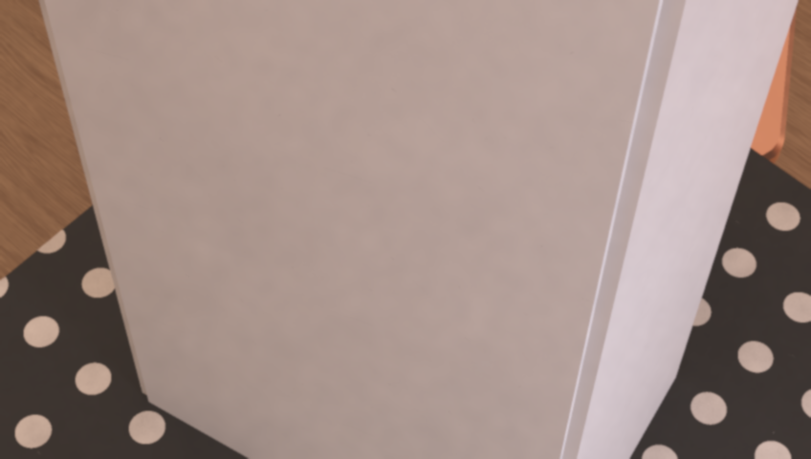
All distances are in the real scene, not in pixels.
Straight-line distance, the point at (132, 209) to the point at (660, 390): fifteen inches.
Given the point at (437, 362) and the point at (801, 379), the farther one from the lens is the point at (801, 379).
Looking through the camera, the point at (326, 176) is about thirty-one inches away.
Relative to the point at (132, 209), the point at (180, 376) is further back by six inches.
A straight line from the point at (626, 451) to the point at (437, 362) would be eleven inches long.
The point at (626, 451) has a depth from the camera of forty-three inches.
The camera depth at the point at (660, 390) is forty-four inches.
